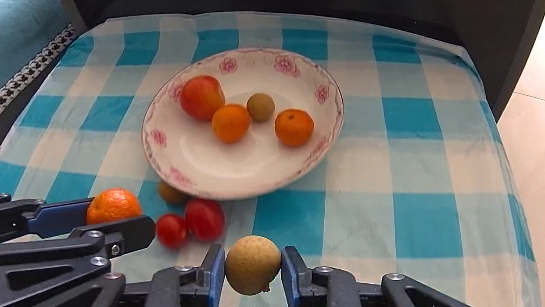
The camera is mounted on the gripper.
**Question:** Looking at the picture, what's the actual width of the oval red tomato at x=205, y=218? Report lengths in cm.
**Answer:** 3.0 centimeters

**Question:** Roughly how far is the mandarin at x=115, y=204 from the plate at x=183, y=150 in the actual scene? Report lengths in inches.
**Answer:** 5.4 inches

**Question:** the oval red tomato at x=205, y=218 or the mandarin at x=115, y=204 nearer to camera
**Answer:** the mandarin

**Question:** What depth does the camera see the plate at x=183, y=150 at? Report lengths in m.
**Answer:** 0.300 meters

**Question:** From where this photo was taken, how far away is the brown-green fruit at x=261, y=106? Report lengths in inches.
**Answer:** 11.6 inches

